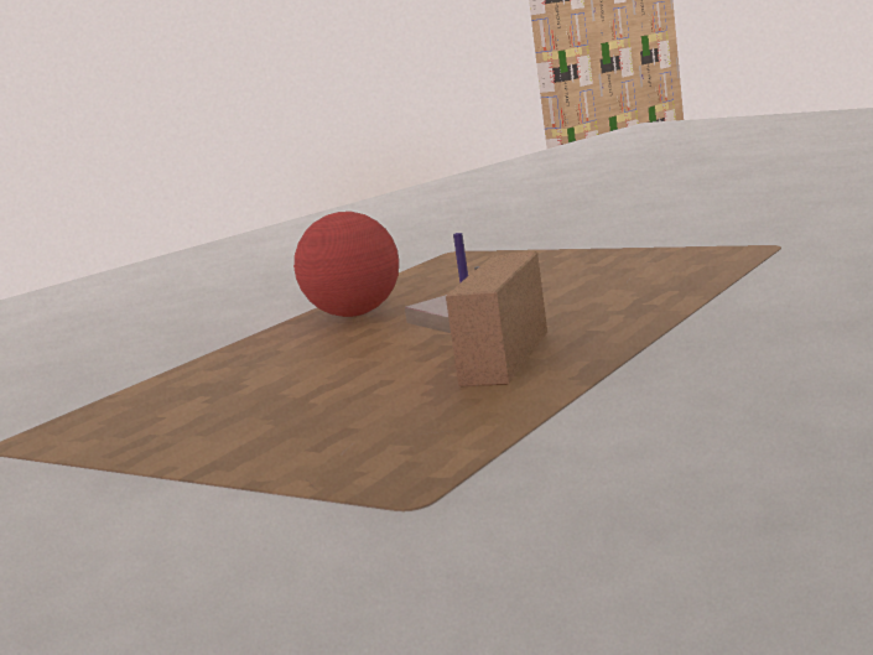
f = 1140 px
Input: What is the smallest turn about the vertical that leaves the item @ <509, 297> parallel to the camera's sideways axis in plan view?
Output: 72°
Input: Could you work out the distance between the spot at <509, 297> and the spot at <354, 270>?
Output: 16.6 cm
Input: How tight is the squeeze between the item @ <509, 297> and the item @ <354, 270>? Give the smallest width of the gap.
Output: 10.3 cm
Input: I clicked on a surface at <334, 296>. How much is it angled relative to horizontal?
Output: 65°
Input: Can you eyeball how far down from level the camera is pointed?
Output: 14°
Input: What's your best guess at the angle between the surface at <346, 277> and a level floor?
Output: 86°
